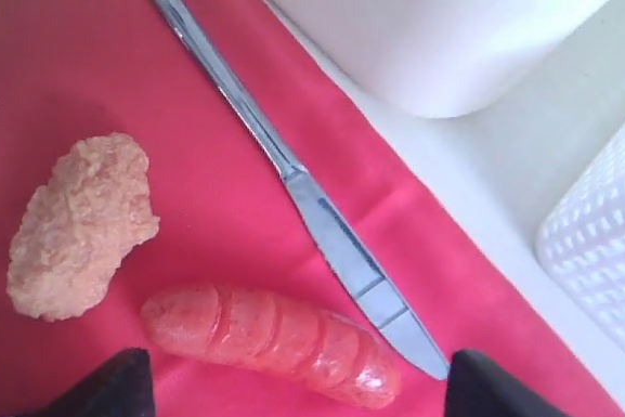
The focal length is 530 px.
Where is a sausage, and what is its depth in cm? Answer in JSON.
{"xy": [269, 339], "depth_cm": 17.8}
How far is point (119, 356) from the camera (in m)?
0.110
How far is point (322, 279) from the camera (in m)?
0.210
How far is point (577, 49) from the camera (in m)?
0.264
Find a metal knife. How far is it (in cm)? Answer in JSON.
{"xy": [322, 232], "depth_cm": 21.4}
